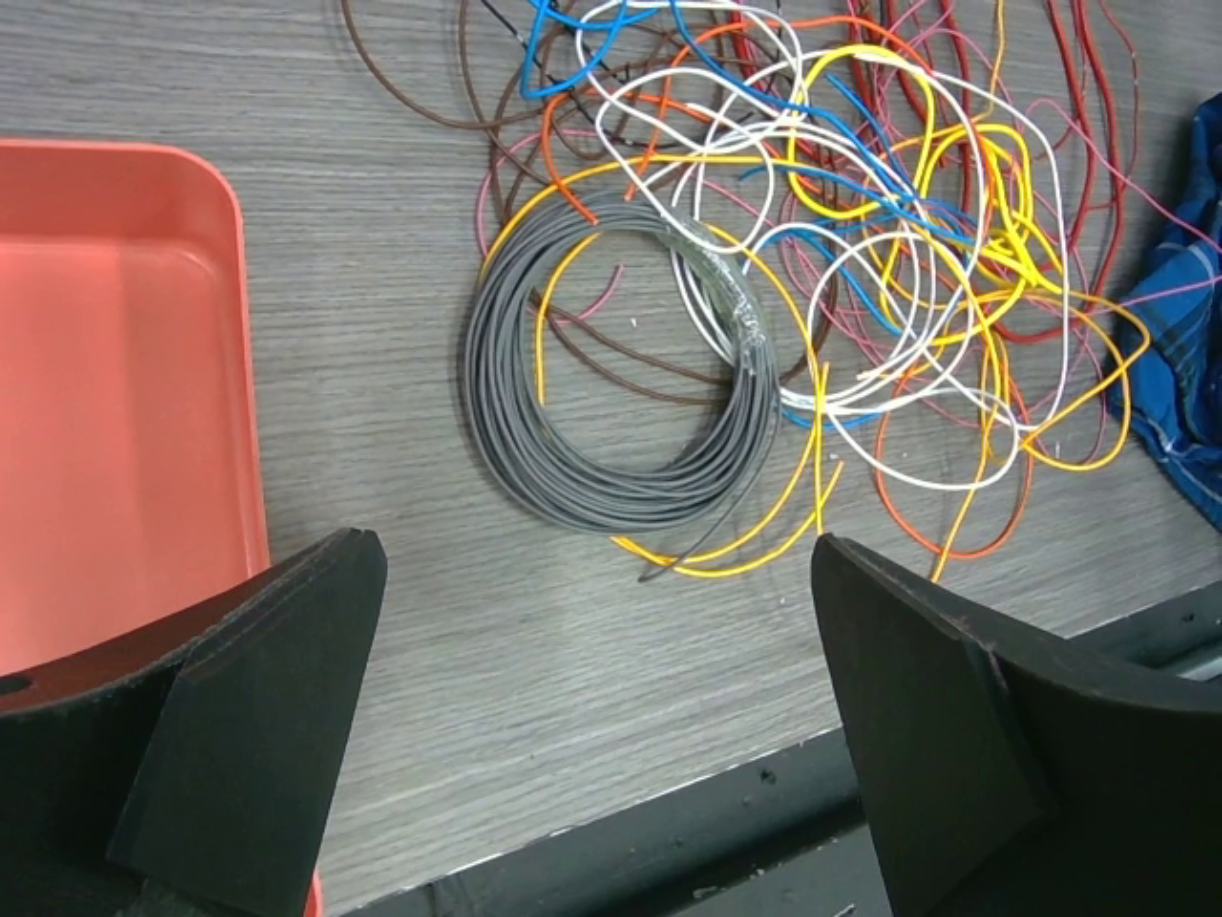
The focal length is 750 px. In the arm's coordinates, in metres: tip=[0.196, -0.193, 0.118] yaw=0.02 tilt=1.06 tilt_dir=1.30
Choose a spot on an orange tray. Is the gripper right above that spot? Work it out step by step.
Orange tray: pixel (128, 457)
Spot straight below the gripper: (452, 553)
Error right in the image ≈ -0.090 m
Error up in the image ≈ 0.027 m
Image right, in the arm's axes = (cos(yaw), sin(yaw)) = (cos(0.02), sin(0.02)) = (1.000, 0.020)
Image up, in the arm's axes = (-sin(yaw), cos(yaw)) = (-0.020, 1.000)
Move = error right × image right + error up × image up = -0.090 × (1.000, 0.020) + 0.027 × (-0.020, 1.000) = (-0.091, 0.025) m
Goal = tip + move = (0.196, -0.193) + (-0.091, 0.025) = (0.105, -0.168) m
Distance to move = √((-0.091)² + 0.025²) = 0.094 m
Lined up (within 0.02 m)? 0.094 ≥ 0.02, so no
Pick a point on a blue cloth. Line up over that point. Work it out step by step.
Blue cloth: pixel (1177, 373)
Spot straight below the gripper: (452, 553)
Error right in the image ≈ 0.383 m
Error up in the image ≈ 0.093 m
Image right, in the arm's axes = (cos(yaw), sin(yaw)) = (cos(0.02), sin(0.02)) = (1.000, 0.020)
Image up, in the arm's axes = (-sin(yaw), cos(yaw)) = (-0.020, 1.000)
Move = error right × image right + error up × image up = 0.383 × (1.000, 0.020) + 0.093 × (-0.020, 1.000) = (0.381, 0.101) m
Goal = tip + move = (0.196, -0.193) + (0.381, 0.101) = (0.577, -0.092) m
Distance to move = √(0.381² + 0.101²) = 0.394 m
Lined up to begin with (within 0.02 m)? 0.394 ≥ 0.02, so no
